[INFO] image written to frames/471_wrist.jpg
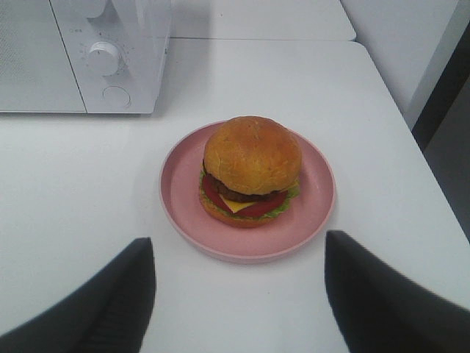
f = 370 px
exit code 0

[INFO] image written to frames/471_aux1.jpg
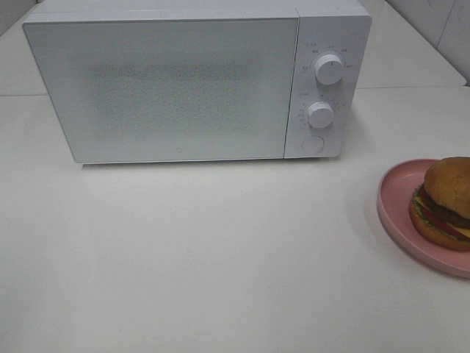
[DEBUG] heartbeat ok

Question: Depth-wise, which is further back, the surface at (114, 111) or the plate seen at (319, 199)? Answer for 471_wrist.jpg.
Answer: surface at (114, 111)

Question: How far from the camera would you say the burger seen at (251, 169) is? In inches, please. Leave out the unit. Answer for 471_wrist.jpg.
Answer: 14.0

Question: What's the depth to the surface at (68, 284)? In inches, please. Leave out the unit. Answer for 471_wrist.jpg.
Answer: 14.5

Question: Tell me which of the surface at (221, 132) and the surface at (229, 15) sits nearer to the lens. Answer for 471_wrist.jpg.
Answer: surface at (221, 132)

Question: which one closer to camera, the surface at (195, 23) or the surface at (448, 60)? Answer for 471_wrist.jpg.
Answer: surface at (448, 60)

